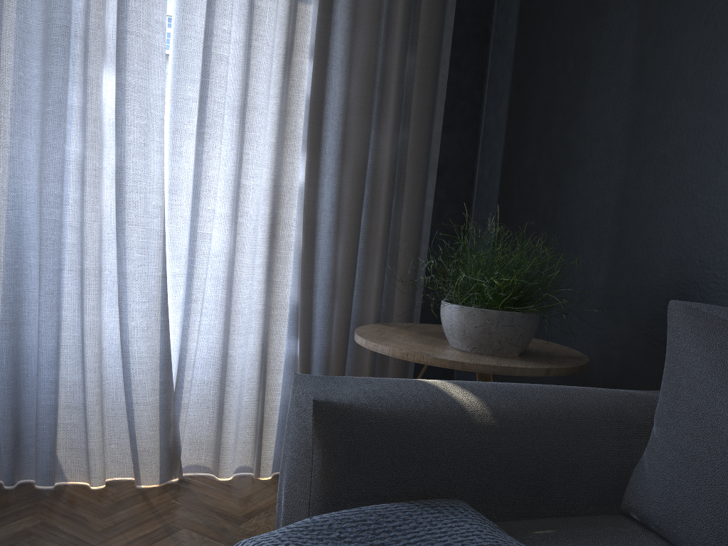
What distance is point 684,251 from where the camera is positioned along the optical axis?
57.2 inches

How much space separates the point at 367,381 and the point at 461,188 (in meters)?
1.50

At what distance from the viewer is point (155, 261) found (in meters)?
1.98

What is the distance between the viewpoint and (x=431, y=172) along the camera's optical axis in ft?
7.43

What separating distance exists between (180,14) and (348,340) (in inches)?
46.3

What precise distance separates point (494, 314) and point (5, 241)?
55.8 inches

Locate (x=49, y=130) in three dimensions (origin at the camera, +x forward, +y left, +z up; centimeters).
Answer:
(184, 92, 45)

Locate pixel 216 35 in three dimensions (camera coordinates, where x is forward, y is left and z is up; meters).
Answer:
(1.96, 0.46, 0.77)

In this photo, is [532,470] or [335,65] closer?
[532,470]

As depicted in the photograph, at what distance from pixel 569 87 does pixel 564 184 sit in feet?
0.99

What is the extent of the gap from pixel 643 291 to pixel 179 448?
4.85 ft

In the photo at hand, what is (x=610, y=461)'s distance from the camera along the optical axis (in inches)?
43.5

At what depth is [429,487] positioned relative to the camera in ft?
3.38

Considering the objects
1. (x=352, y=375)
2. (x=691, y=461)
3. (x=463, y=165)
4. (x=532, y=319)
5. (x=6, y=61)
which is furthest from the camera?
(x=463, y=165)

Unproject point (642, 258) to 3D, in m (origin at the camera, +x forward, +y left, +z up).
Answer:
(1.58, -0.70, 0.06)

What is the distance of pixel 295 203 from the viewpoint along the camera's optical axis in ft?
6.84

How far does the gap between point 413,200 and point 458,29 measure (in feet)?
2.43

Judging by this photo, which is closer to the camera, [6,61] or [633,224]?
[633,224]

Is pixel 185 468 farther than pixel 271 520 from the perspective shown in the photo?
Yes

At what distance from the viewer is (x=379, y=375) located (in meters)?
2.29

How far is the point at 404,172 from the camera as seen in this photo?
2.23 m

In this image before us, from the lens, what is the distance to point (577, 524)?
1.03 m

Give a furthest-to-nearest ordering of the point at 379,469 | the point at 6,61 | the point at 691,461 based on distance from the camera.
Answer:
the point at 6,61
the point at 379,469
the point at 691,461
